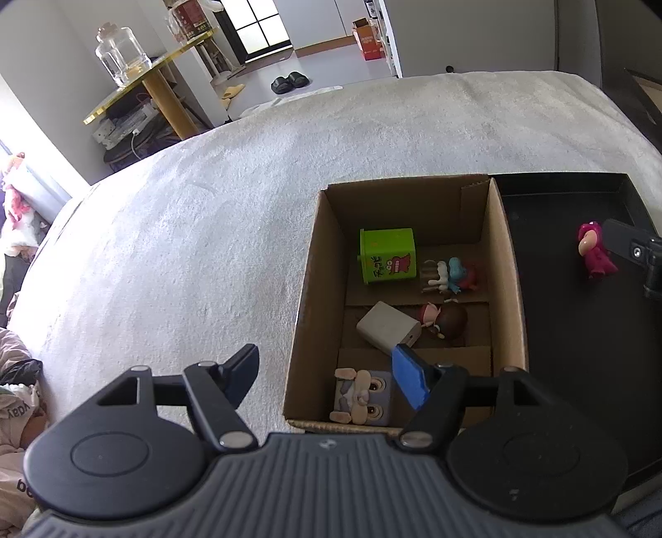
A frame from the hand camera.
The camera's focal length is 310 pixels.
Input: On the screen, to get to the black tray located at x=587, y=340, which vertical direction does the cardboard box located at x=371, y=47 need to take?
Output: Down
Input: if the fingers only open to 0.03 m, is the white charger too wide for them? Write 1 for yes and 0 for no.
Output: 1
Input: Is it left or right that the black tray located at x=587, y=340 needs to move in order to be horizontally centred in the image?
Output: Left
Input: Relative to the black tray located at x=587, y=340, how far left/right, up/down and forward/back is the white charger located at x=387, y=327, using the camera's directions? A rough figure will do.
Output: Left: 0.20 m; up: 0.02 m; forward: 0.05 m
Input: Hey, can you tell me whether the black tray located at x=587, y=340 is closer to the camera or farther from it than the cardboard box located at x=371, y=47?
Output: Closer
